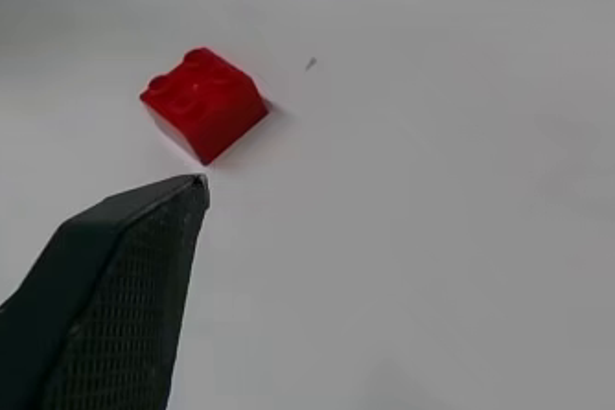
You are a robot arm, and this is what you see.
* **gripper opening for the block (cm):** 3
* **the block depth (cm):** 24
